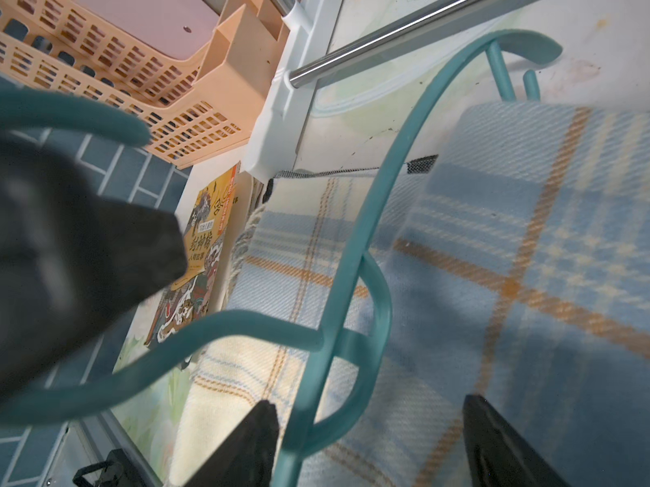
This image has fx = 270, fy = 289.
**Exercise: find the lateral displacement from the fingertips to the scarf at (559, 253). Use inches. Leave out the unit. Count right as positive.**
+3

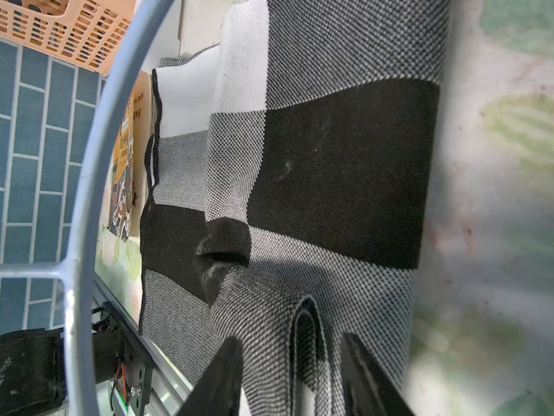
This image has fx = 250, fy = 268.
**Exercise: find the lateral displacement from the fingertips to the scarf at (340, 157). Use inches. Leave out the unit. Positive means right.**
+1

